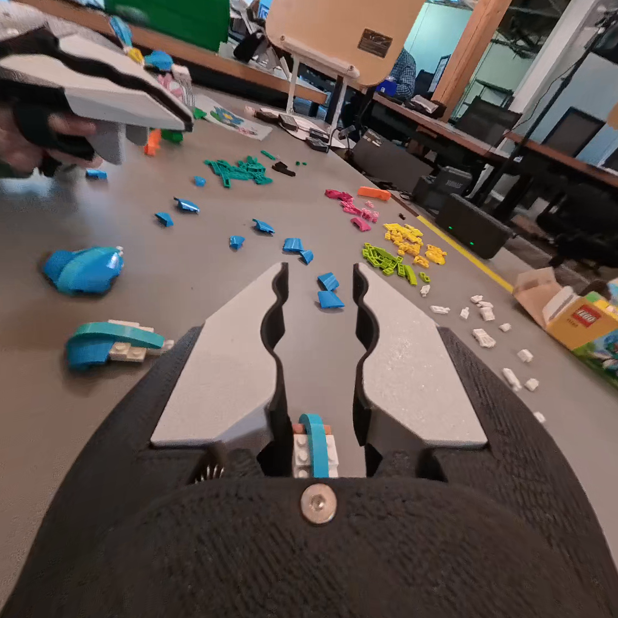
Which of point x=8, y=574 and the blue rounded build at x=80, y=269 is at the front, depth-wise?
Point x=8, y=574.
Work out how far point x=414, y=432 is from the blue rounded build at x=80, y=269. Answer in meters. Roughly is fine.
Around 0.23 meters.
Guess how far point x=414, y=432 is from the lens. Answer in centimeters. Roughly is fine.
Around 7 centimeters.
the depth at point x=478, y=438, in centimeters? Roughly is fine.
Around 6 centimeters.
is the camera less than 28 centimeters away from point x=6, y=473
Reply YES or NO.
YES.
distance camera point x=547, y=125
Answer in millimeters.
Around 3007 millimeters.
